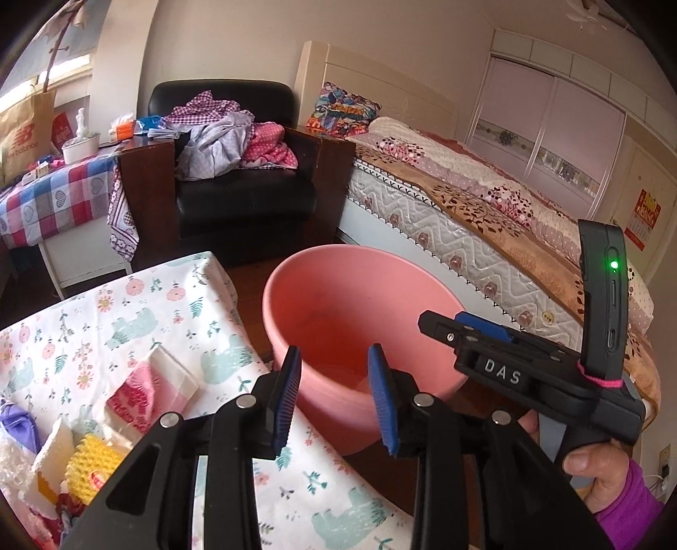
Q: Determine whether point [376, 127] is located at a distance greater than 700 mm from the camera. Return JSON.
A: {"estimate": true}
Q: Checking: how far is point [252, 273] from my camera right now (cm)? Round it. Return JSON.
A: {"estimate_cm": 104}
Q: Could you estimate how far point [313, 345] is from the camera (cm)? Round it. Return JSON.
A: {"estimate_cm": 38}
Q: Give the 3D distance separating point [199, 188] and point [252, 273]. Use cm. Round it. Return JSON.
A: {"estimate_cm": 41}
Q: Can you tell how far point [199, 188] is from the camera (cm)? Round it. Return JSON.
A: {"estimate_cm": 76}
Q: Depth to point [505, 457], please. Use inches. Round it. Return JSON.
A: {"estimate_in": 2}
